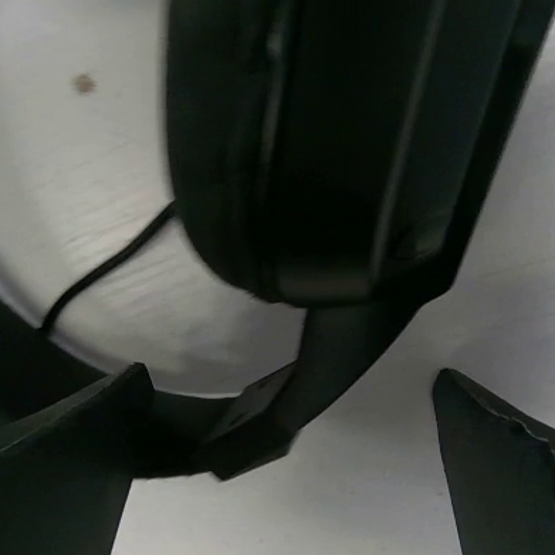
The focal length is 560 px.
1. How far would my fingertips travel in a straight line to get to the earcup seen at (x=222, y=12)? (in inches) Number only.
3.9
2. How far would my fingertips travel in a straight line to get to the black headphones? (in inches) Number only.
3.7
